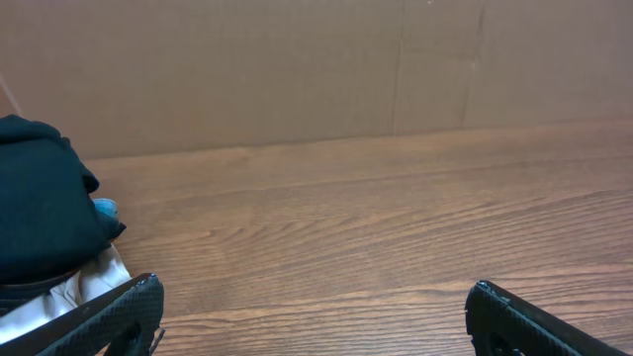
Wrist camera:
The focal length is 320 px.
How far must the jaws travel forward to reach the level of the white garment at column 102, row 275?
Roughly 148 mm ahead of the tips.
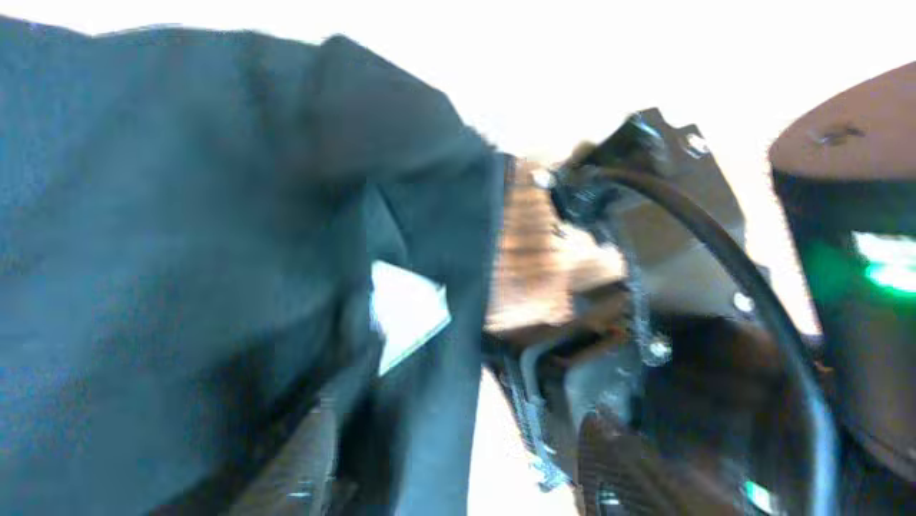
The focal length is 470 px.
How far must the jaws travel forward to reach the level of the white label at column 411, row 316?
Roughly 128 mm ahead of the tips.
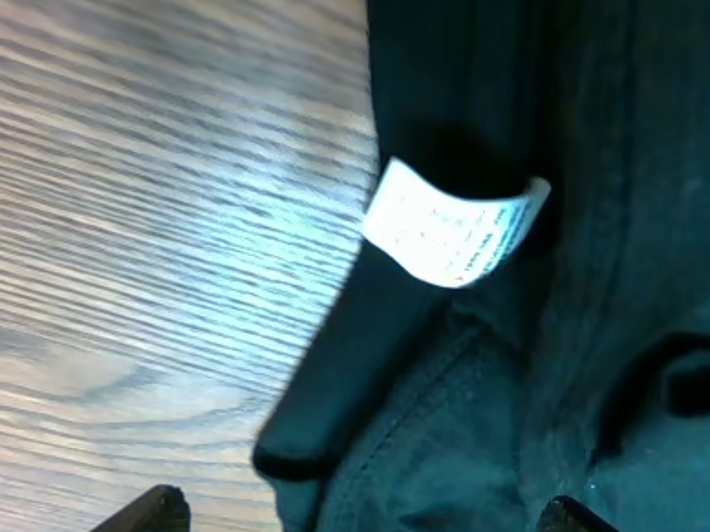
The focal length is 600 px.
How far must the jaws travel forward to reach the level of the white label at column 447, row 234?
Roughly 33 mm ahead of the tips.
